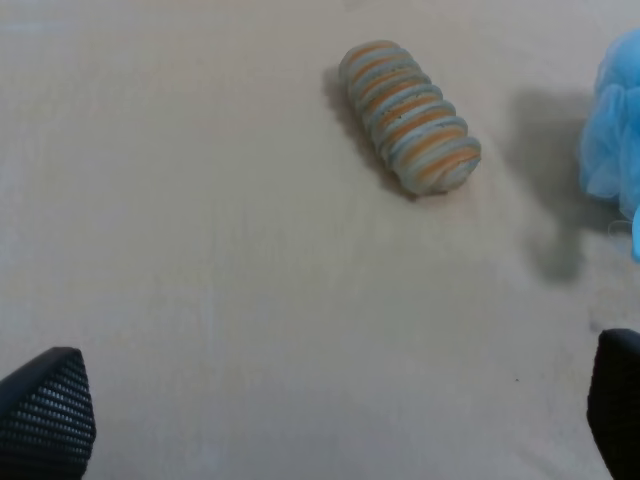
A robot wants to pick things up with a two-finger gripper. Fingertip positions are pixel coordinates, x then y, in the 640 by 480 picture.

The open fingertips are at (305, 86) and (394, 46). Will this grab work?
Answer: No

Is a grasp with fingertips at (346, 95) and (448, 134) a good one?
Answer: No

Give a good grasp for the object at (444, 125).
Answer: [[366, 165], [470, 129]]

